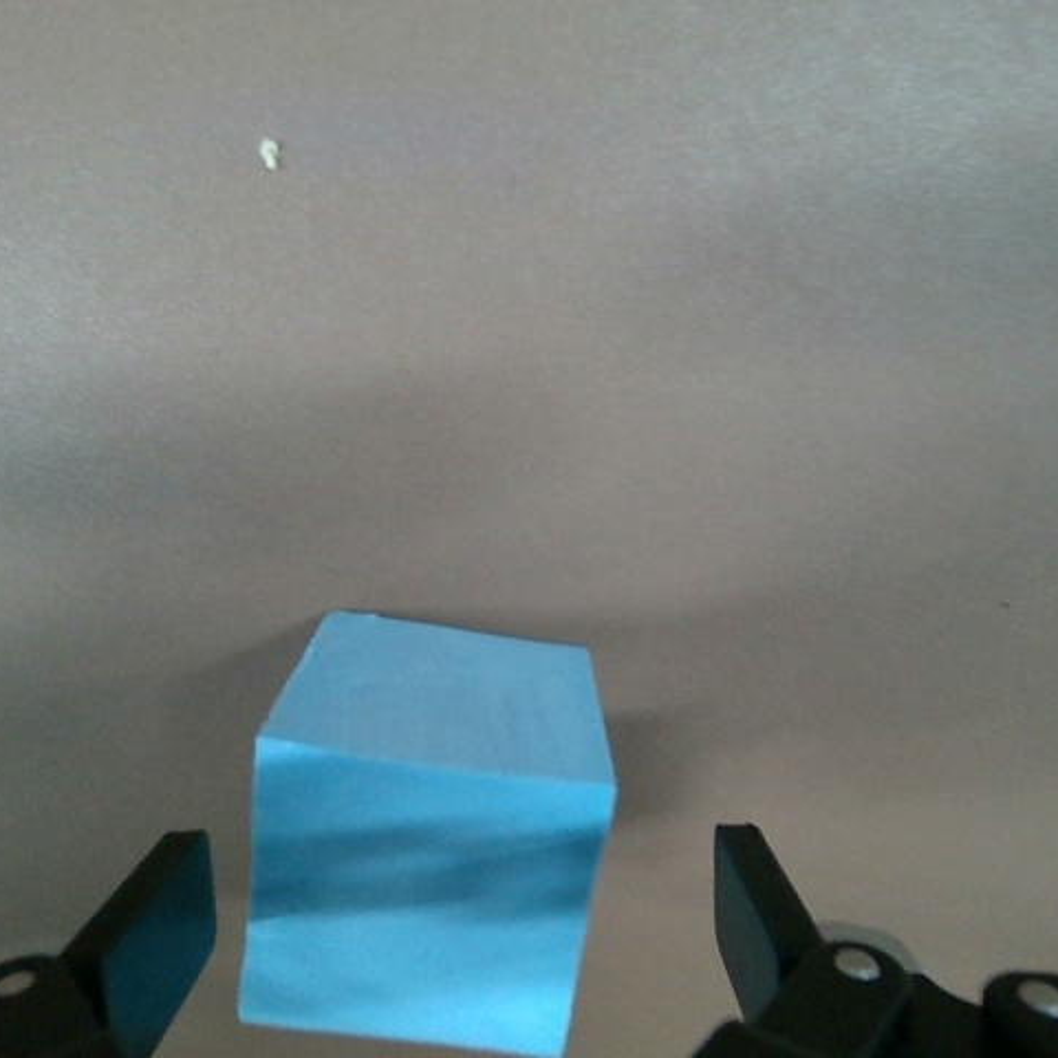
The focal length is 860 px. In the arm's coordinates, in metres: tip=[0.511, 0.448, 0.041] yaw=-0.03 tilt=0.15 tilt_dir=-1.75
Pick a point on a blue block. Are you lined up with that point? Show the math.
Blue block: at (428, 871)
Where the gripper would land: (465, 842)
Gap right in the picture ≈ -0.004 m
Gap up in the picture ≈ 0.010 m (measured in the arm's xy plane; from this camera angle, the point appears below the landing spot)
Picture right, in the arm's axes = (cos(yaw), sin(yaw)) = (cos(-0.03), sin(-0.03)) = (1.000, -0.030)
Picture up, in the arm's axes = (-sin(yaw), cos(yaw)) = (0.030, 1.000)
Move = gap right × picture right + gap up × picture up = -0.004 × (1.000, -0.030) + 0.010 × (0.030, 1.000) = (-0.004, 0.010) m
Target = tip + move = (0.511, 0.448) + (-0.004, 0.010) = (0.507, 0.458) m
Length of the move = √((-0.004)² + 0.010²) = 0.011 m
Lined up (within 0.02 m)? 0.011 < 0.02, so yes
